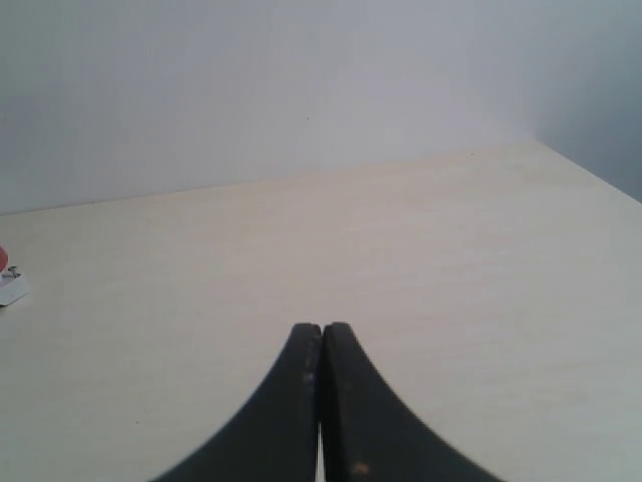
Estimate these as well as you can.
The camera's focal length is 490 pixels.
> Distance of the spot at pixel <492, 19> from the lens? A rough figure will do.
About 64 cm
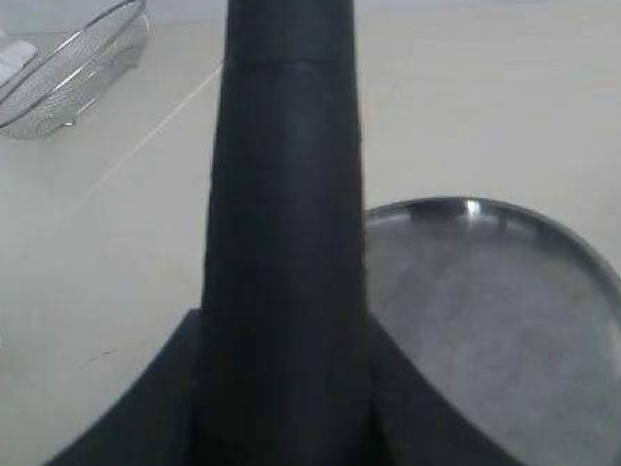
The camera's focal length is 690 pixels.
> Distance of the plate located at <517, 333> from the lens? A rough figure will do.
About 35 cm
